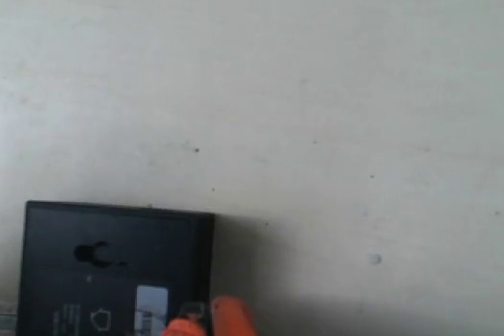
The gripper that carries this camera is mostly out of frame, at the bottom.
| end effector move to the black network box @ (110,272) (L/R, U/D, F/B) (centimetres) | left: 3, up: 1, forward: 1 |
